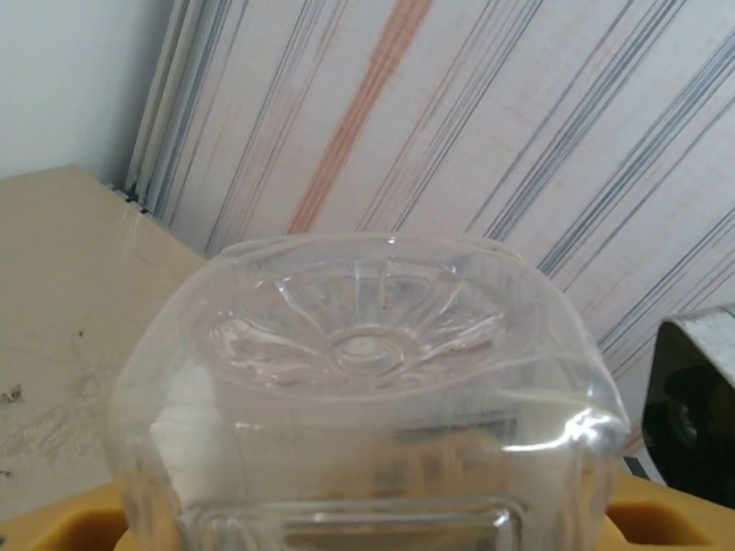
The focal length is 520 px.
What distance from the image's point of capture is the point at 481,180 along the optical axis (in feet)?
2.023

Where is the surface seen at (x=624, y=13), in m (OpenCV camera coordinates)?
(0.254, -0.258, 0.511)

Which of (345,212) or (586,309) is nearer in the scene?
(586,309)

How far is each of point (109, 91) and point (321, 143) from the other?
31.8 cm

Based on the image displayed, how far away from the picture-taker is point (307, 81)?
652 millimetres

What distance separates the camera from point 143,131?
754mm

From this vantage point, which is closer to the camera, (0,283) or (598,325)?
(0,283)

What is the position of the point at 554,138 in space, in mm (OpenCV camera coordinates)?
(207, -152, 572)

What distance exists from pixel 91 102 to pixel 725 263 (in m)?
0.812

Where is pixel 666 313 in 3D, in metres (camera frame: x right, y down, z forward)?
(0.346, 0.044, 0.593)

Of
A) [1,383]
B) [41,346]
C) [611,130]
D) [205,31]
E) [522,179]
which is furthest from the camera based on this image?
[205,31]

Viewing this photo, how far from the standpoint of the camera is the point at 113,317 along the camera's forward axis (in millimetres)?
568

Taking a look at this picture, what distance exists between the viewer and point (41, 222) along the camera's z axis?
0.624 m

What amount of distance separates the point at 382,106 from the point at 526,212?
21.4 centimetres

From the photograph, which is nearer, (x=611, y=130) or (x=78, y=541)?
(x=78, y=541)

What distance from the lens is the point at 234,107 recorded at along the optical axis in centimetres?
70.1

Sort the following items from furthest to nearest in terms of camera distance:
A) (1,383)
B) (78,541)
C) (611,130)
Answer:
(611,130) → (1,383) → (78,541)

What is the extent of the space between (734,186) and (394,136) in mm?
368

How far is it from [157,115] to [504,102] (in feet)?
1.572

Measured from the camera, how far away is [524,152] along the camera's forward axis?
1.931 feet

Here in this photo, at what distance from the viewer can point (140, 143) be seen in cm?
76.5

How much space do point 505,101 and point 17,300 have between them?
22.19 inches

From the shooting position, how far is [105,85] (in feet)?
2.318
